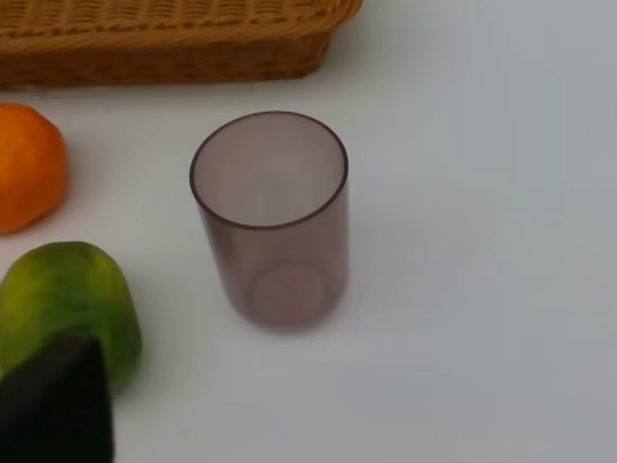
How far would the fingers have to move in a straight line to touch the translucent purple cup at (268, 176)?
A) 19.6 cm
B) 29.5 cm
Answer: B
